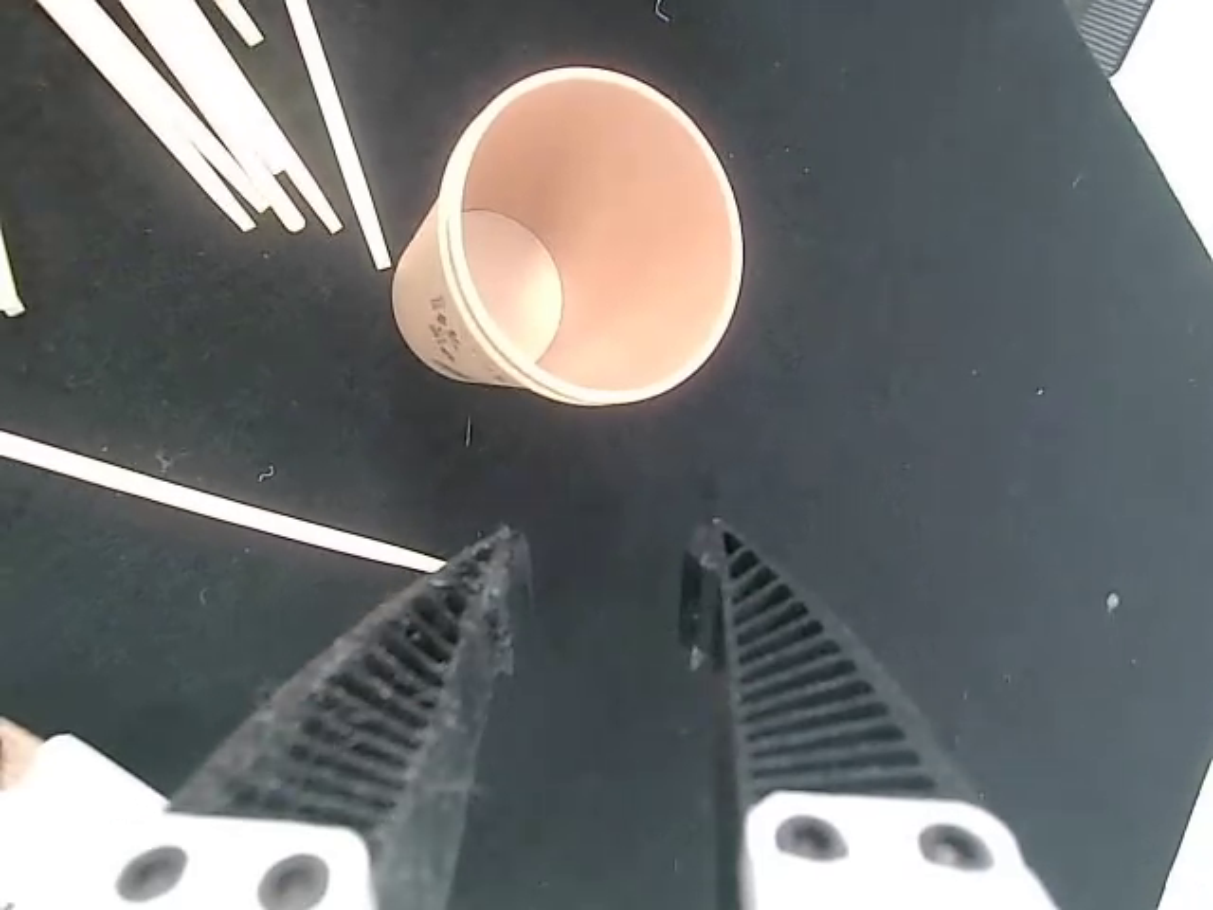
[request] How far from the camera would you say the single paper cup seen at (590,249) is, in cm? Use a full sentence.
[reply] From the viewpoint of this photo, the single paper cup seen at (590,249) is 26.6 cm away.
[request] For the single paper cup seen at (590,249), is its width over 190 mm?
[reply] No.
